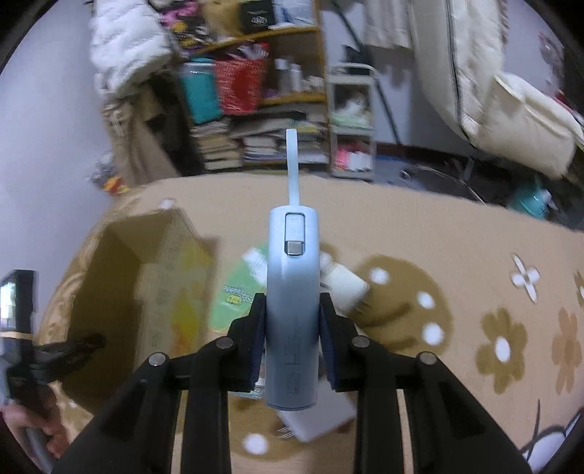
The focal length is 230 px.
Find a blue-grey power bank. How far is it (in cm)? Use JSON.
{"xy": [292, 310], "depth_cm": 10.3}
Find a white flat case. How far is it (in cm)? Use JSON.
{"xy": [321, 415], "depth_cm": 16.5}
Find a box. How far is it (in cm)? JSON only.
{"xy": [120, 276], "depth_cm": 26.8}
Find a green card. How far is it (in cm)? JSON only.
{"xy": [237, 292], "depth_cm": 28.5}
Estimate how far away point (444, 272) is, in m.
0.264
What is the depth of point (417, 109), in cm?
93.2
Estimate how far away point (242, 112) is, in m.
0.824
